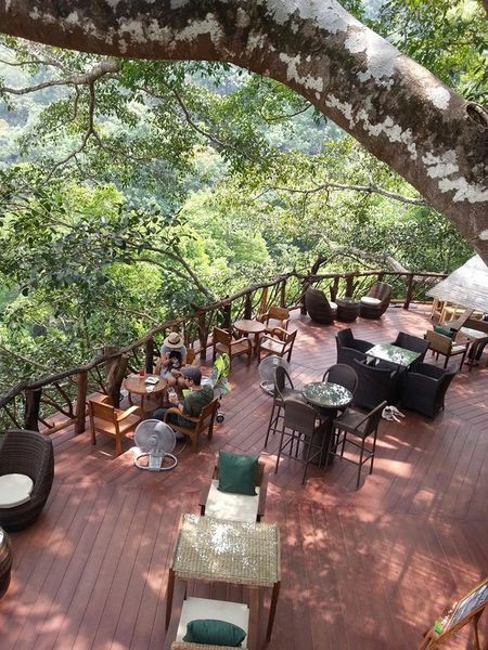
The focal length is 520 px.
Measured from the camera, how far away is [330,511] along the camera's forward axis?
486cm

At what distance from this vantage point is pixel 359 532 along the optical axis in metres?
4.65

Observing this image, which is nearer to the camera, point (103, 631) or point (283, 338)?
point (103, 631)

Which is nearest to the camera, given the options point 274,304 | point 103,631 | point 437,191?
point 437,191

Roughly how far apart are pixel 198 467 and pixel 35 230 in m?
4.24

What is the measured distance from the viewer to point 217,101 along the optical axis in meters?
10.3

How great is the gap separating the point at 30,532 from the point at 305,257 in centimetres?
1613

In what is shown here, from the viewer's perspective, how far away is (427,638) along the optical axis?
3.33 m

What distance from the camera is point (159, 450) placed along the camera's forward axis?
16.9 ft

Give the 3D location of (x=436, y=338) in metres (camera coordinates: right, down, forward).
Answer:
(3.04, 0.21, 8.14)

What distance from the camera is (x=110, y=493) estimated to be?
4.80 metres

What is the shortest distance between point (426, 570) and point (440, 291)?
4.59m

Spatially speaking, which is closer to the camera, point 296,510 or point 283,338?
point 296,510

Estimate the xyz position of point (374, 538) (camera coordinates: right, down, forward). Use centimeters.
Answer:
(116, 191, 459)

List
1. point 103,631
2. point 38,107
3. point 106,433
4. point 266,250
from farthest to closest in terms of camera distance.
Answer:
point 38,107, point 266,250, point 106,433, point 103,631

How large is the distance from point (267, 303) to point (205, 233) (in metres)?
12.3

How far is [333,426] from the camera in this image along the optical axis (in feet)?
17.8

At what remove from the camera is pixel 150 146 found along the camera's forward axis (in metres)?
9.77

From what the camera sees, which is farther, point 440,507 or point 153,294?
point 153,294

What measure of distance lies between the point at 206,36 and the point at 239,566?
307 centimetres

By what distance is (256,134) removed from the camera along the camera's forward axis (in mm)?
9383

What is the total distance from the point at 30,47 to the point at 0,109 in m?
39.0

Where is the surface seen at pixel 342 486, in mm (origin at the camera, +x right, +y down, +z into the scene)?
(998, 1649, 5246)
